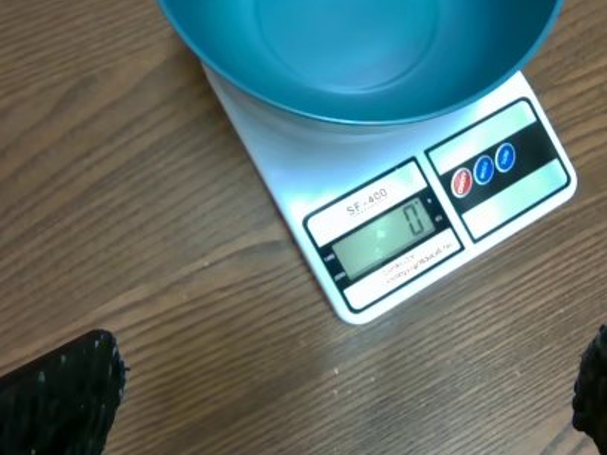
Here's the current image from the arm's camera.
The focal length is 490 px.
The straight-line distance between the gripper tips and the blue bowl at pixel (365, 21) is 7.4 inches.
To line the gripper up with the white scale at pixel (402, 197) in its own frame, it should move 0.9 inches right and 1.6 inches down.
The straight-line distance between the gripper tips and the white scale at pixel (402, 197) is 6.2 inches.
